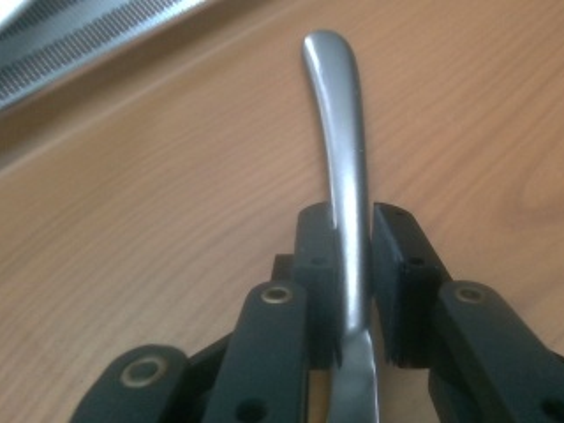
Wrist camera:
[request] What distance is pixel (311, 263) from the camera at?
[reply] approximately 7.8 centimeters
[request] Give me the depth of pixel (224, 383).
[reply] approximately 5.3 centimeters
[request] Which one's nearer, pixel (365, 219) or pixel (307, 275)?
[reply] pixel (307, 275)
[request] Now determine: pixel (302, 69) or pixel (360, 210), which is farther from the camera?
[reply] pixel (302, 69)
[request] Less than 5 centimeters between the lens and pixel (369, 295)? Return a boolean.
[reply] false
[request] Give the 3D distance separating pixel (302, 69) and pixel (360, 210).
[reply] approximately 6.8 centimeters
